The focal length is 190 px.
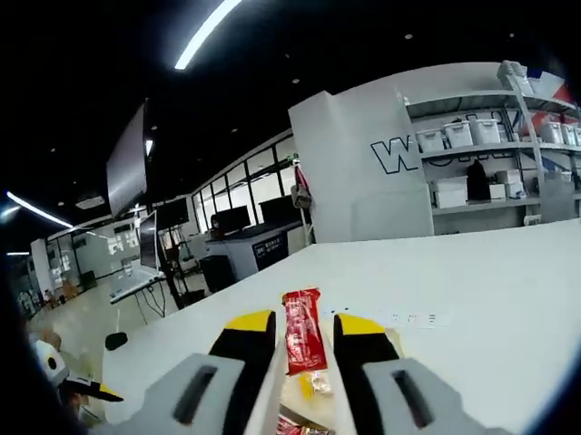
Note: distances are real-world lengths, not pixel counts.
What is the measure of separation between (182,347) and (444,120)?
275.6 cm

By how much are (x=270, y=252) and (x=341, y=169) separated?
4.496 ft

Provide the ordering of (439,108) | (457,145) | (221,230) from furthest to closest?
(221,230) > (439,108) > (457,145)

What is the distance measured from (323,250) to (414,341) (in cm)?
73.3

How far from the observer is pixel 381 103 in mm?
1984

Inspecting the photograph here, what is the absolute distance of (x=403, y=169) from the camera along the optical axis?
2.080 metres

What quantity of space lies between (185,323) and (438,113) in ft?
9.018

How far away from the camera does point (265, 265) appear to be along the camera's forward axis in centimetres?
223.5

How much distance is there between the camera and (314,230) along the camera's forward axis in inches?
108.66

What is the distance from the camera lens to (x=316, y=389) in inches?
7.30

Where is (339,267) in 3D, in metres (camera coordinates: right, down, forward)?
(0.141, 0.152, 0.693)

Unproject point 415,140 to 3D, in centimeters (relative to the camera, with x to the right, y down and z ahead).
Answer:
(104.6, -79.9, 141.3)

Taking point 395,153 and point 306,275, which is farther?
point 395,153

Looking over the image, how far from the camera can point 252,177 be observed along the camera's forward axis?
4144 millimetres

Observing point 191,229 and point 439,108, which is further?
point 191,229

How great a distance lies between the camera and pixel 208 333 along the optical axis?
390mm

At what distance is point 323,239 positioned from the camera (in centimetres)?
270.4
